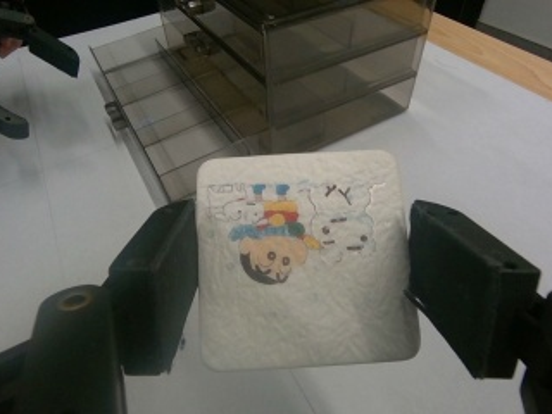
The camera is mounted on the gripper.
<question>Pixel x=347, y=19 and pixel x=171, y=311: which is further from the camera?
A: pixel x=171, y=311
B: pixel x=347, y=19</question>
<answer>B</answer>
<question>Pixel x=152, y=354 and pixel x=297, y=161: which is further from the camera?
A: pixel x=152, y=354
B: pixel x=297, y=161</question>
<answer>B</answer>
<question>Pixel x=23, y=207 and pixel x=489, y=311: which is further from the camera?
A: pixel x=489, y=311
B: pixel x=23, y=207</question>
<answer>B</answer>
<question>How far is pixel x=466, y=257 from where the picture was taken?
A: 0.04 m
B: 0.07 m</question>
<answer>B</answer>
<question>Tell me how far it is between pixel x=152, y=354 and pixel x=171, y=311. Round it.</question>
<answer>0.01 m</answer>
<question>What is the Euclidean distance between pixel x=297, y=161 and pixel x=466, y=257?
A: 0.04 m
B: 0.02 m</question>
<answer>A</answer>
